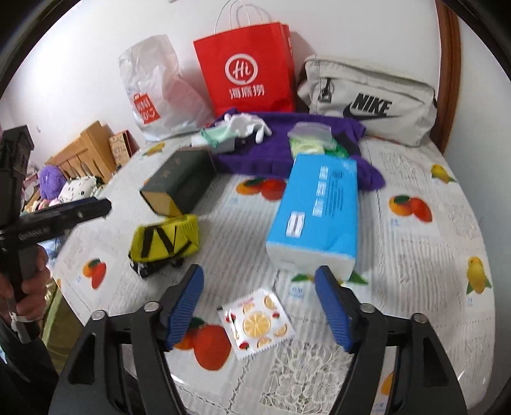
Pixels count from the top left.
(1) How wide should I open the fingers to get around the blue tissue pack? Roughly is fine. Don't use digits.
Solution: Eighty-five millimetres.
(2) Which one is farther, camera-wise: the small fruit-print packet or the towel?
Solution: The towel.
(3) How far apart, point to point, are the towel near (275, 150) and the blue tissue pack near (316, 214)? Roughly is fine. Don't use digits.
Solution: Two hundred thirty-one millimetres.
